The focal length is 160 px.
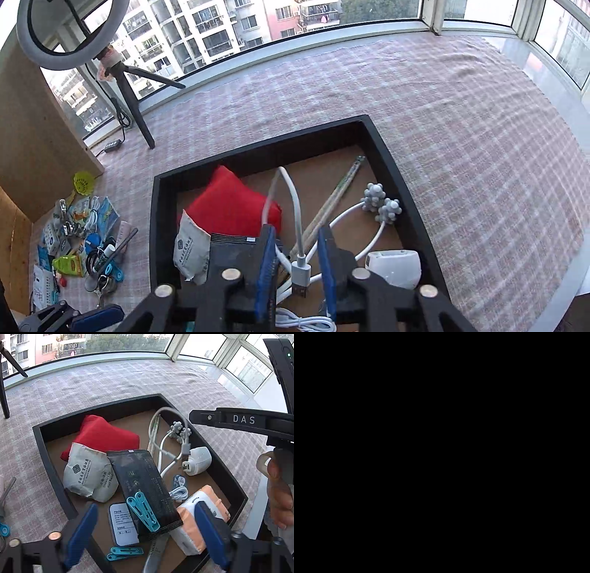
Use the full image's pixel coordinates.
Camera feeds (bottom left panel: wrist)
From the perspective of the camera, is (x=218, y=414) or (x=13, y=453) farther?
(x=13, y=453)

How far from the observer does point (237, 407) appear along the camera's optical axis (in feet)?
2.348

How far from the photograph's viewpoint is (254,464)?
47.2 centimetres

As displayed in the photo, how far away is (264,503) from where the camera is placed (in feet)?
1.257

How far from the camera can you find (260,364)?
2.916ft

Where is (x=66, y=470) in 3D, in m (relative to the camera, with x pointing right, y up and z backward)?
(-0.127, -0.025, -0.220)

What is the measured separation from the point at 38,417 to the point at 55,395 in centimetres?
8.6

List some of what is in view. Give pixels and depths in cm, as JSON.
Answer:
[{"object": "black tray", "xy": [52, 467], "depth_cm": 19.5}, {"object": "black packet", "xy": [141, 482], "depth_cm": 22.3}]

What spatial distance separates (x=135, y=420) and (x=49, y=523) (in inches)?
11.29

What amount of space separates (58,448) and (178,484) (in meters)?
0.240

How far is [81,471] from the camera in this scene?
21.8 cm

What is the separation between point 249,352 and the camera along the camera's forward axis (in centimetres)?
91.0

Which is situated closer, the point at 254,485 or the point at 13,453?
the point at 13,453

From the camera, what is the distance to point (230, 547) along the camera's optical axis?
0.060 metres

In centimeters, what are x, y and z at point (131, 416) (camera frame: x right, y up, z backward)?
(-3.7, 9.0, -37.2)

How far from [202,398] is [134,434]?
42.4 centimetres

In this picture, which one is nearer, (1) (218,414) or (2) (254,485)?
(1) (218,414)

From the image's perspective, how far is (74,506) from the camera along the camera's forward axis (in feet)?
0.706
